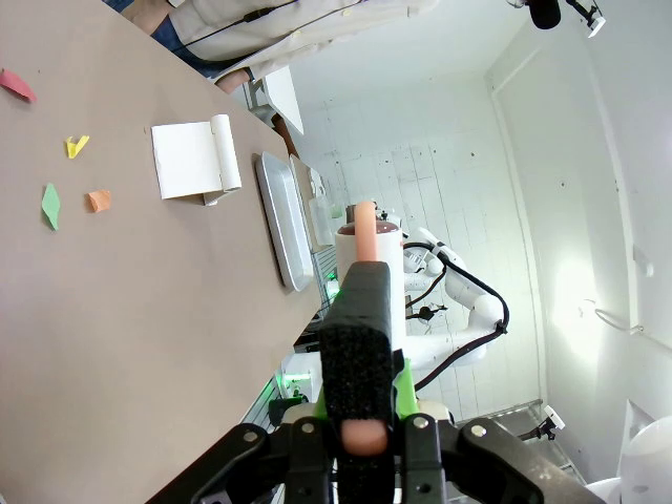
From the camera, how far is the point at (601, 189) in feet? 7.0 ft.
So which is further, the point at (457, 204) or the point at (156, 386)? The point at (457, 204).
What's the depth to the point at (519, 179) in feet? 11.8 ft.
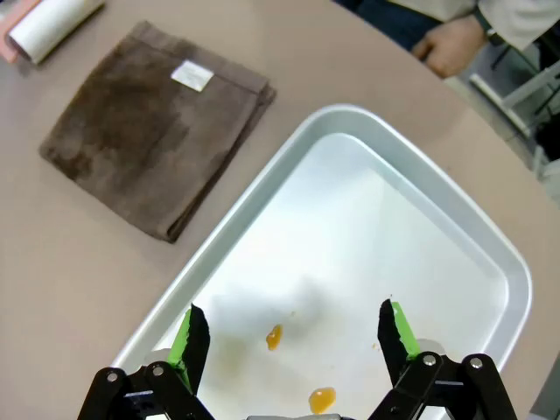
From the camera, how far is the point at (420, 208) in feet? 0.9 ft.
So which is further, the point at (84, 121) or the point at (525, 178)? The point at (525, 178).
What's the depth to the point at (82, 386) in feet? 0.7 ft.
